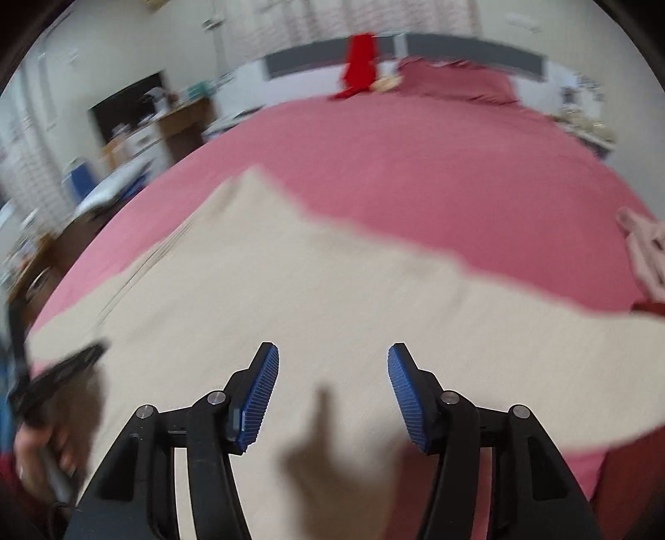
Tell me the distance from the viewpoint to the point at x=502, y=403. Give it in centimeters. 11.8 centimeters.
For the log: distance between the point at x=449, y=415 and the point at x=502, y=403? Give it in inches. 3.5 inches.
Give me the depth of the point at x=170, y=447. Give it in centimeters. 6.0 centimeters.
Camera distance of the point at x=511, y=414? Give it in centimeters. 6.2 centimeters.
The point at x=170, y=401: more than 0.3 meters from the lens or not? No.
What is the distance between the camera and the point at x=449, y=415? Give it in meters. 0.067 meters.
